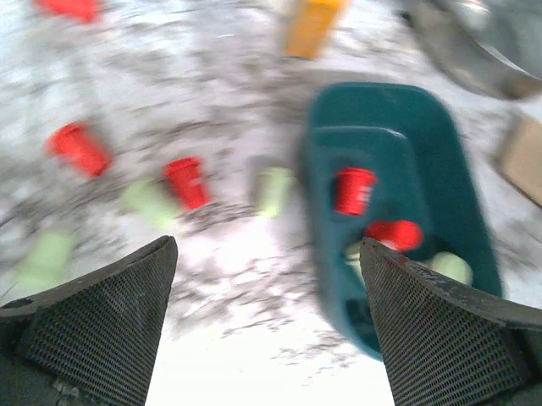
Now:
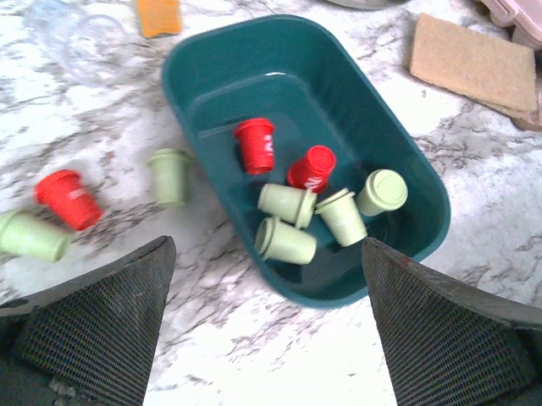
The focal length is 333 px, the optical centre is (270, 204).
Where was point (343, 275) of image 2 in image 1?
hidden
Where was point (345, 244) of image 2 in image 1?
hidden
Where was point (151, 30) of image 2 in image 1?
[297, 51]
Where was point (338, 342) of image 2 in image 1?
[361, 383]
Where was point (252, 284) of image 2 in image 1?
[309, 307]
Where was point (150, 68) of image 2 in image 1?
[280, 84]
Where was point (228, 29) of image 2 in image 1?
[369, 84]
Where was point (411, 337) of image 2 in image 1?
on the gripper
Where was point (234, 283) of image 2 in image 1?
[294, 300]
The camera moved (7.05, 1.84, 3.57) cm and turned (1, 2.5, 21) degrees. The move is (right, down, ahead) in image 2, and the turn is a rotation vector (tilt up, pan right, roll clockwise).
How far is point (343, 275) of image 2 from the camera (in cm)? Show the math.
Same point in image 1: hidden, so can't triangulate
Estimated depth ≈ 28.3 cm
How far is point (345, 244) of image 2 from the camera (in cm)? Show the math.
Same point in image 1: hidden, so can't triangulate
Estimated depth ≈ 27.9 cm
